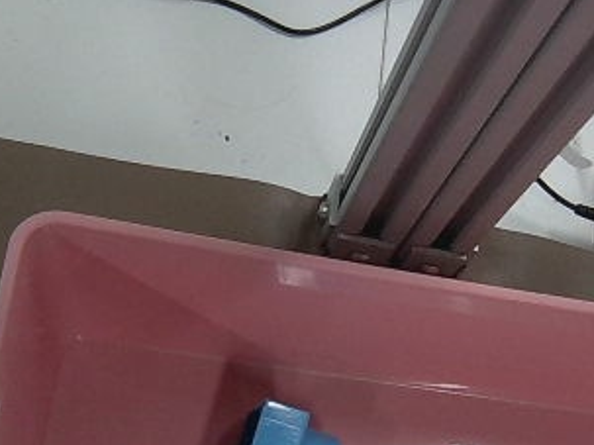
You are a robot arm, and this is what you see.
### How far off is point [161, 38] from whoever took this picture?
23 in.

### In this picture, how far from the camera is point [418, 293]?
Approximately 12 in.

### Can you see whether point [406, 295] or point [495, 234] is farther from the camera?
Point [495, 234] is more distant.

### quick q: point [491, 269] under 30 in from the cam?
yes

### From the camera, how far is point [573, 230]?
About 23 in.

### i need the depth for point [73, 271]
13 in or so.

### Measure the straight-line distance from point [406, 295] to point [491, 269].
I get 5 in.

